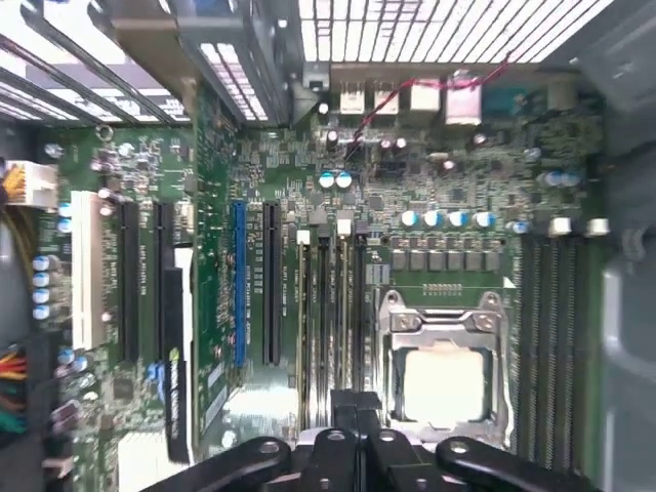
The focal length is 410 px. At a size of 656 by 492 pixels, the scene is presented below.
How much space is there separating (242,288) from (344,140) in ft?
0.33

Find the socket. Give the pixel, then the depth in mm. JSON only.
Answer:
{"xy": [444, 373], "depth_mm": 223}

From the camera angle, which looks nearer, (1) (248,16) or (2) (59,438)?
(1) (248,16)

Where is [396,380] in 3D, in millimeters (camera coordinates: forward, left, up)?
(227, -39, -72)

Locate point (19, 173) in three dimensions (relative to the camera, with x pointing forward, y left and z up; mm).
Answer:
(203, 155, 40)

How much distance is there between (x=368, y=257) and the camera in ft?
0.75

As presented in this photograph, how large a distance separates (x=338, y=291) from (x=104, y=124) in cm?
16.1

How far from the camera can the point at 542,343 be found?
0.23 metres

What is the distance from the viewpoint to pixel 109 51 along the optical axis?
0.14 m

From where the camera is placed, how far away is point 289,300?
230 millimetres

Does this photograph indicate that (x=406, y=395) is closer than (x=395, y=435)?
No

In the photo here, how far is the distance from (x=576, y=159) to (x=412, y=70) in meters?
0.11

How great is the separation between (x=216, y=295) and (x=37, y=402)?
0.12 meters

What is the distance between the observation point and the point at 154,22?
119mm

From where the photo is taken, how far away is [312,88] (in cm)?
20.8

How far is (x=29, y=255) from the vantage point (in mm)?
225

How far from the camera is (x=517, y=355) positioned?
0.23 meters

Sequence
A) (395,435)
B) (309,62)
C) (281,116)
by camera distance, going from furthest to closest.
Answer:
(281,116)
(309,62)
(395,435)
